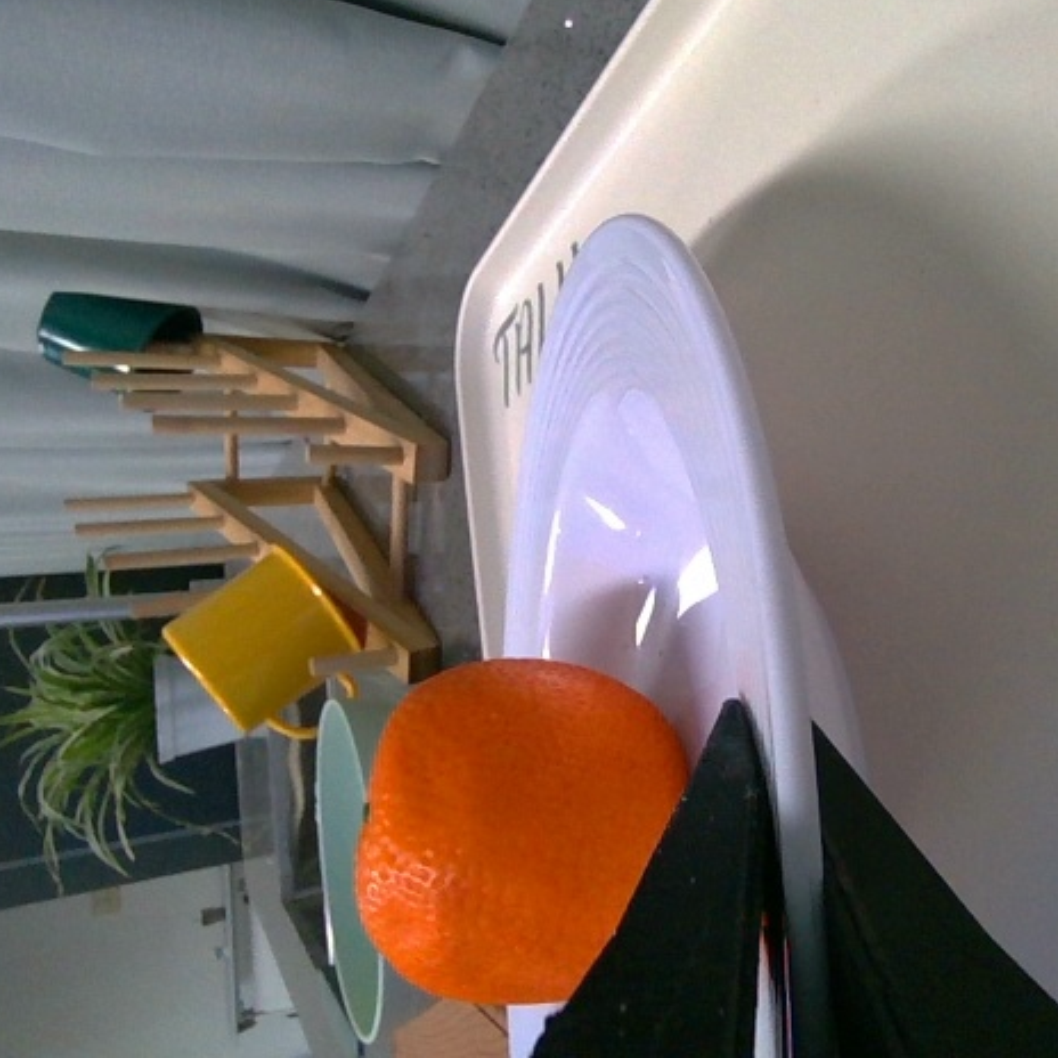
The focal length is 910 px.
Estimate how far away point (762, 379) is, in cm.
18.9
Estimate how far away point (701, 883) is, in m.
0.071
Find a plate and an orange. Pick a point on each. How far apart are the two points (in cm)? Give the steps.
Plate: at (650, 573), depth ≈ 20.7 cm
Orange: at (530, 778), depth ≈ 16.6 cm
Offset in the image plane ≈ 4.1 cm
Depth offset = 20.7 - 16.6 = 4.1 cm
Total distance = √(offset in the image plane² + depth offset²) = √(4.1² + 4.1²) = 5.8 cm
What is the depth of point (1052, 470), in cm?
12.8
